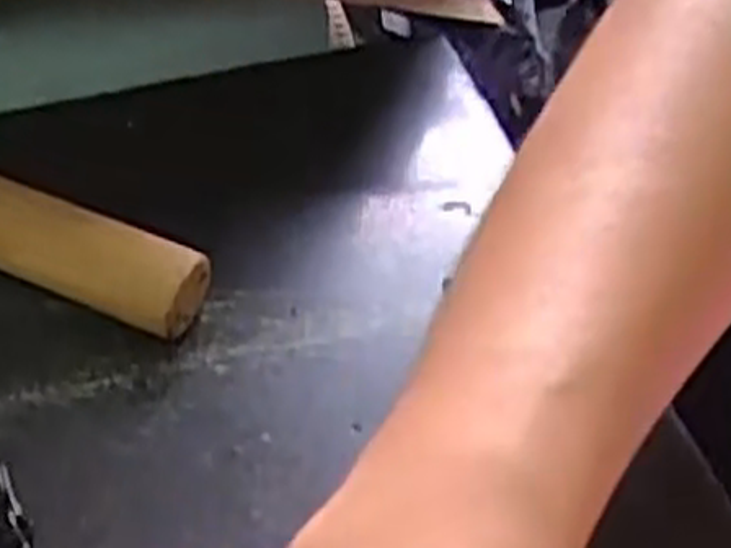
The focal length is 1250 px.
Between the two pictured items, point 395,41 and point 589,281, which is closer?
point 589,281

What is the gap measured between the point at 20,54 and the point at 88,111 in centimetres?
3.9

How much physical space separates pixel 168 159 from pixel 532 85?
18.2 centimetres

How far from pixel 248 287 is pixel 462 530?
16.8 cm

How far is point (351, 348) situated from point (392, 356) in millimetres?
12

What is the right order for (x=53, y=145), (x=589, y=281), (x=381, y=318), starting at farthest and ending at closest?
(x=53, y=145), (x=381, y=318), (x=589, y=281)

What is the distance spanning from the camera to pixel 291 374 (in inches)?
13.52

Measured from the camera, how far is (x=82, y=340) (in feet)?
1.13

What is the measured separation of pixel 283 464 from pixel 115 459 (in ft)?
0.14

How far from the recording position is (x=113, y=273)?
34.1 centimetres

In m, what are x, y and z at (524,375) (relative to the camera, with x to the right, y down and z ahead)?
(0.028, 0.018, 0.225)

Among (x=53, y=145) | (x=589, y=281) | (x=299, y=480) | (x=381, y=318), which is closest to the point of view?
(x=589, y=281)

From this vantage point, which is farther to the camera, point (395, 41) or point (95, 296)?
point (395, 41)

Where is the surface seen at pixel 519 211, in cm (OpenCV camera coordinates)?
(3.2, -1.3, 26.3)

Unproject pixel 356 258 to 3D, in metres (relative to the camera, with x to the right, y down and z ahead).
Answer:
(-0.003, -0.005, 0.370)

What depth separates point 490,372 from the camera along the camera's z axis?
0.23 m

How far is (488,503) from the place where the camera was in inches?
8.18

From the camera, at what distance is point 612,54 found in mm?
296

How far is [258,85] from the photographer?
0.44m

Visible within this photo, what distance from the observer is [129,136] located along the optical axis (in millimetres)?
416

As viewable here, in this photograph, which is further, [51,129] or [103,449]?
[51,129]

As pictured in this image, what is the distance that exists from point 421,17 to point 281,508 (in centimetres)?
20.0

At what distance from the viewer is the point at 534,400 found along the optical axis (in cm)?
22.2
